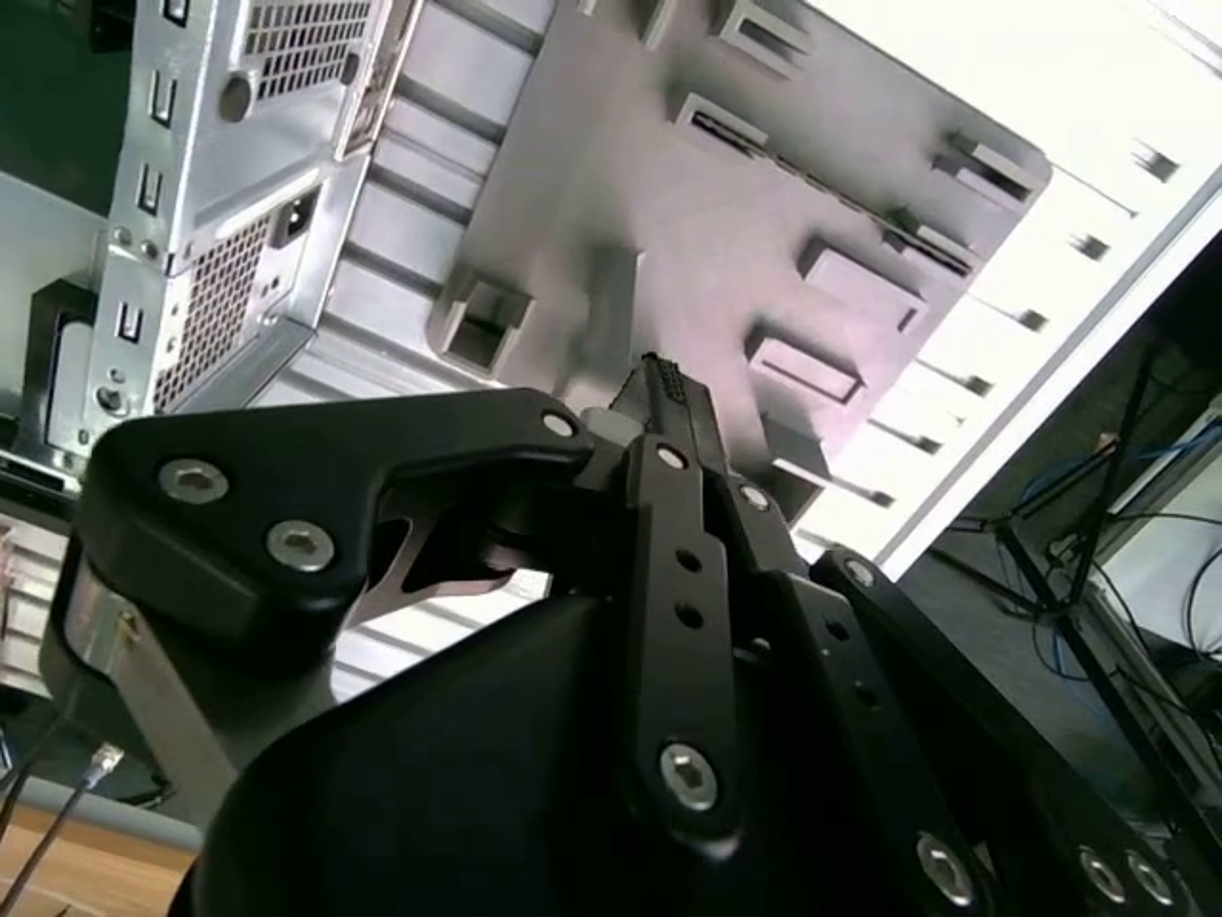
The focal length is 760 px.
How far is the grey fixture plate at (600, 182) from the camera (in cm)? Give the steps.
Actual span ≈ 21.5 cm
Opposite edges: (506, 135), (943, 313)
Span in pixels = √((943 − 506)² + (313 − 135)²) = 472 px
Depth = focal length × actual span / span in pixels = 760 × 21.5 / 472 = 34.6 cm
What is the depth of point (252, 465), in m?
0.08
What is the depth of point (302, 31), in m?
0.20
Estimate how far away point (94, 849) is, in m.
0.81
